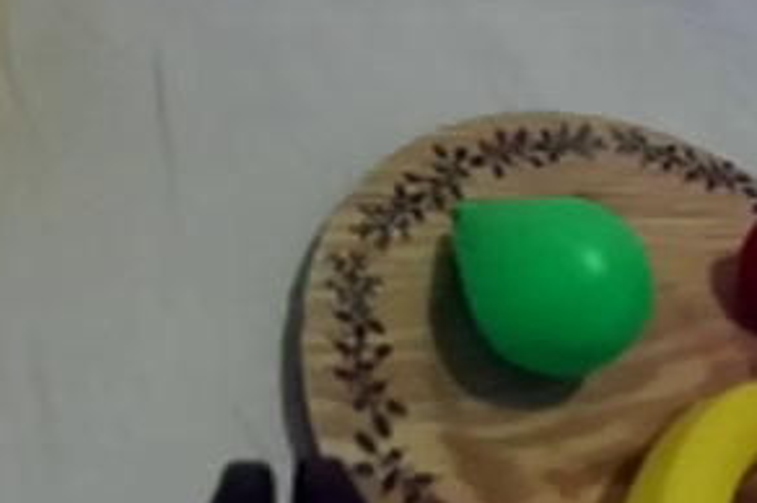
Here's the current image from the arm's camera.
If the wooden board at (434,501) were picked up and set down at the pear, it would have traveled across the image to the right.
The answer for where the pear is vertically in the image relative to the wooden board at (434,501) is up.
